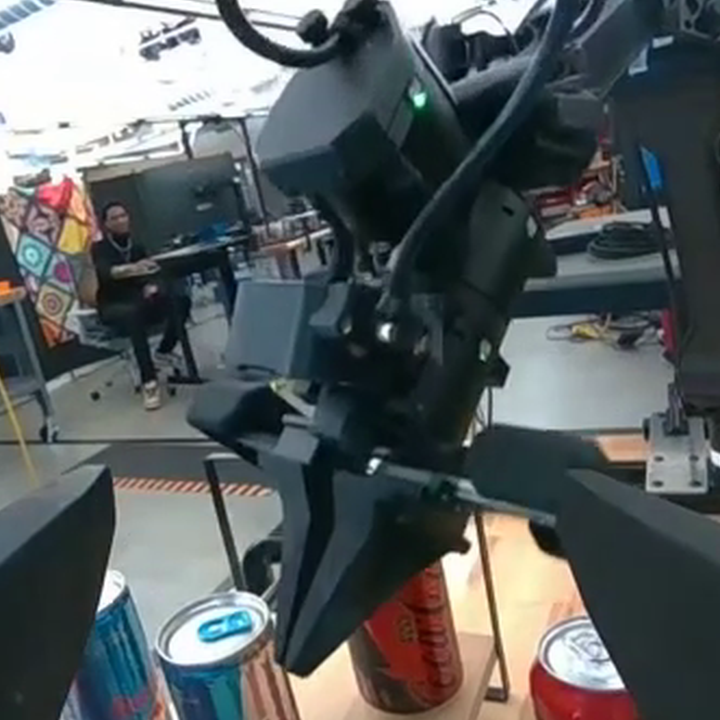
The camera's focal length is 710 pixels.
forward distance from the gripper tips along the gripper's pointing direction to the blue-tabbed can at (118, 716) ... 7 in
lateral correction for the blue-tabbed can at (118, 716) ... left: 4 in
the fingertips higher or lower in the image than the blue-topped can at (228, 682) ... higher
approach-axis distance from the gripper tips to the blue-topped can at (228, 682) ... 5 in
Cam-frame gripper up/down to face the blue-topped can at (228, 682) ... down
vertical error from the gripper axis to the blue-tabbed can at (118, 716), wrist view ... down: 9 in
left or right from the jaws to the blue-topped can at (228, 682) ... left
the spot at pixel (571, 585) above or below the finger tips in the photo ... below
